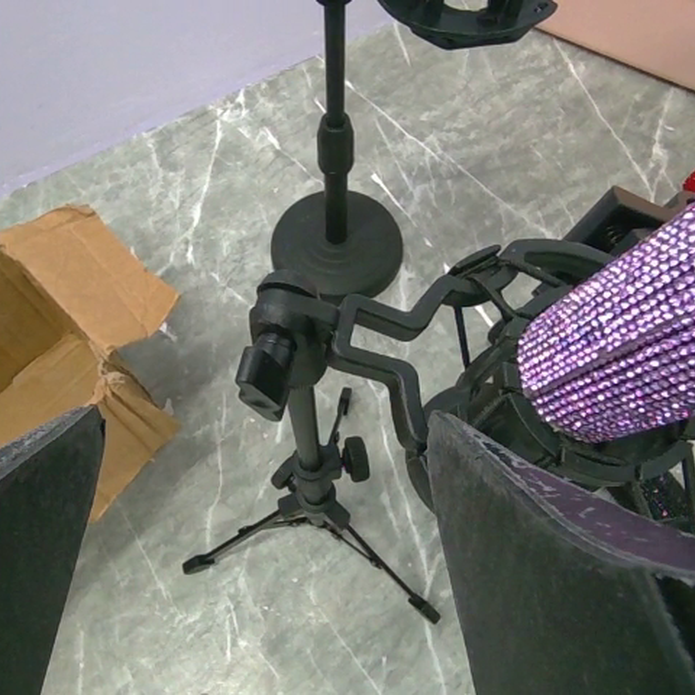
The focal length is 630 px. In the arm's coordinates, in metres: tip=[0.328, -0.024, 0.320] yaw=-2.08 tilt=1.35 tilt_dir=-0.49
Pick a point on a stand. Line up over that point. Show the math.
Stand: pixel (335, 242)
Where the gripper would land: (318, 581)
Gap right in the image ≈ 0.016 m
Gap up in the image ≈ 0.259 m
Image right, in the arm's axes = (cos(yaw), sin(yaw)) = (cos(-2.08), sin(-2.08)) = (-0.487, -0.873)
Image up, in the arm's axes = (-sin(yaw), cos(yaw)) = (0.873, -0.487)
Move = gap right · image right + gap up · image up = 0.016 · (-0.487, -0.873) + 0.259 · (0.873, -0.487) = (0.218, -0.140) m
Target = tip + move = (0.328, -0.024) + (0.218, -0.140) = (0.546, -0.164) m
Distance to move = √(0.218² + (-0.140)²) = 0.259 m
Lined up already (within 0.02 m)? 0.259 ≥ 0.02, so no
